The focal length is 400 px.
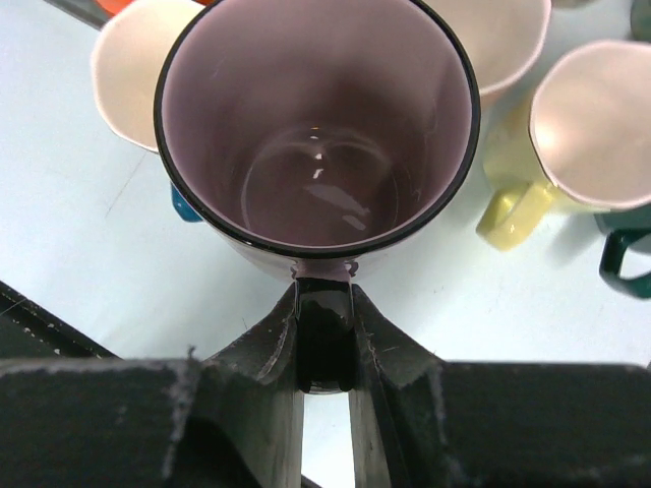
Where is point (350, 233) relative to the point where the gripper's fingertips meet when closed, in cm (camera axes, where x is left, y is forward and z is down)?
(-1.0, 2.2, -2.2)

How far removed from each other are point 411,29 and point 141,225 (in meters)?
0.276

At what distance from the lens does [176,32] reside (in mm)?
219

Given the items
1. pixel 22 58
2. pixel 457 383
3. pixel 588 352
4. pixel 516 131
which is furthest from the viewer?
pixel 22 58

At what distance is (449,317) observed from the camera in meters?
0.309

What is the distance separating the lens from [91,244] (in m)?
0.328

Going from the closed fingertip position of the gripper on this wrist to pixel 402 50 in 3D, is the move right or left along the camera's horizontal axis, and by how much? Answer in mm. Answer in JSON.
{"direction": "right", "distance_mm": 25}

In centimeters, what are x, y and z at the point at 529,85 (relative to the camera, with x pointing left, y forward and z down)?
(-15.3, 30.2, -12.3)

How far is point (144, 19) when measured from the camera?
214mm

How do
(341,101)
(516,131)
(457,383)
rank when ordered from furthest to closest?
(516,131), (341,101), (457,383)

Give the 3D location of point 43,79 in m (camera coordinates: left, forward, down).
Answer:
(0.239, 0.328, -0.139)

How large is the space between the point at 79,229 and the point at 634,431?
0.378 metres

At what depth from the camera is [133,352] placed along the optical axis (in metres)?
0.327

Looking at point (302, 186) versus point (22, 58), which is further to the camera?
point (22, 58)

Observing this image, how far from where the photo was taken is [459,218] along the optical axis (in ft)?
1.011

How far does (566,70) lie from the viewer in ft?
0.631

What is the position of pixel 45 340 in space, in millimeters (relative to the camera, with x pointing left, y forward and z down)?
(237, 327, 78)

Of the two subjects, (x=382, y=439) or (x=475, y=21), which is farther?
(x=475, y=21)

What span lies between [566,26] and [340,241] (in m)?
0.276

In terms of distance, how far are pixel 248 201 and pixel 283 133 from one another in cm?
3.3

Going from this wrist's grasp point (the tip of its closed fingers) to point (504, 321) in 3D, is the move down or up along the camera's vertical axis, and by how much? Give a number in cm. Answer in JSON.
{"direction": "down", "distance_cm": 4.2}

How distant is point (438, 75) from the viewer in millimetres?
123

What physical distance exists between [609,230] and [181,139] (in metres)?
0.291

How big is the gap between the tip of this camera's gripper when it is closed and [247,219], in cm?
4.8

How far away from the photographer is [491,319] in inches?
12.10

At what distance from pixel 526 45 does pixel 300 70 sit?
0.130 meters

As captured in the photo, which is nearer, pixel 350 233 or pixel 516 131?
pixel 350 233
